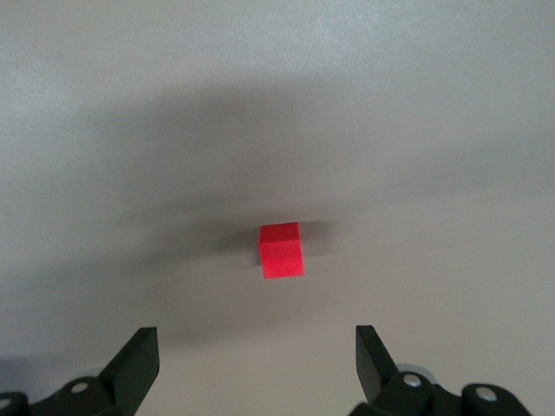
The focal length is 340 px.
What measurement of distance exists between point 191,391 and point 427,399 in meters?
0.372

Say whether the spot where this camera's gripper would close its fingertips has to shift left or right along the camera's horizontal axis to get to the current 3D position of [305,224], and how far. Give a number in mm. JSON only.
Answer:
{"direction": "right", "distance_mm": 35}

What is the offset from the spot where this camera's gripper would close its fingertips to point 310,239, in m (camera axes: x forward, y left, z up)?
(0.151, -0.040, 0.031)

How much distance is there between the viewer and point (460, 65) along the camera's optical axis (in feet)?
0.833

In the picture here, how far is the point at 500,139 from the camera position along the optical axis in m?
0.276

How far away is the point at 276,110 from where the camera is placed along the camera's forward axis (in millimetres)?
269

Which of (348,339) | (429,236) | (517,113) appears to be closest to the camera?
(517,113)

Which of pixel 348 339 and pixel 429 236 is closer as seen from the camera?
pixel 429 236

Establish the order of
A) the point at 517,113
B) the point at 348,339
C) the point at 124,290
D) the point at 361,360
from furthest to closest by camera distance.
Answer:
the point at 348,339 → the point at 124,290 → the point at 517,113 → the point at 361,360

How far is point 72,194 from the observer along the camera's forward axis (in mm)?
298

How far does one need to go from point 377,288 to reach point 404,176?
11.8cm

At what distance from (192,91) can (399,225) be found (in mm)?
214

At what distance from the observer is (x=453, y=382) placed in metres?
0.388

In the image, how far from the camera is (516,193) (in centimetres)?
29.5

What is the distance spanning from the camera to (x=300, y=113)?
26.9cm

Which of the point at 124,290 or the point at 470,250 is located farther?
the point at 124,290

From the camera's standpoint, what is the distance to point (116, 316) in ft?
1.155

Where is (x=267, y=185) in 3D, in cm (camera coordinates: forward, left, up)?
(29.4, 1.0, 2.1)

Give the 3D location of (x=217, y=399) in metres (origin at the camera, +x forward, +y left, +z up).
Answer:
(0.401, 0.075, -0.229)

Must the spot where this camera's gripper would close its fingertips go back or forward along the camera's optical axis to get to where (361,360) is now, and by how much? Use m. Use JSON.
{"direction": "back", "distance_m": 0.023}

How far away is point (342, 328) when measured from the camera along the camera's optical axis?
0.357 metres

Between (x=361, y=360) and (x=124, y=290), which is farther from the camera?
(x=124, y=290)

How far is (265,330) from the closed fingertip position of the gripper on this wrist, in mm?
207

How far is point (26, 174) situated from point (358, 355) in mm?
309

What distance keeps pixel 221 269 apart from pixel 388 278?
0.539 feet

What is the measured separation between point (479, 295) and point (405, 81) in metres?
0.229

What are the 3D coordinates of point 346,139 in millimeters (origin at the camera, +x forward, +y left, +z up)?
(278, -55, 58)
